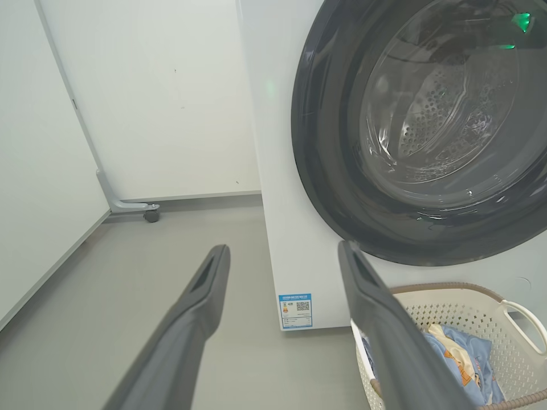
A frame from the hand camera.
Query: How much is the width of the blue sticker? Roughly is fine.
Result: 0.06 metres
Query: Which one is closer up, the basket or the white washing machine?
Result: the white washing machine
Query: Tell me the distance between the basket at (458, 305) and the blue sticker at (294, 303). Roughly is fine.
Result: 0.32 metres
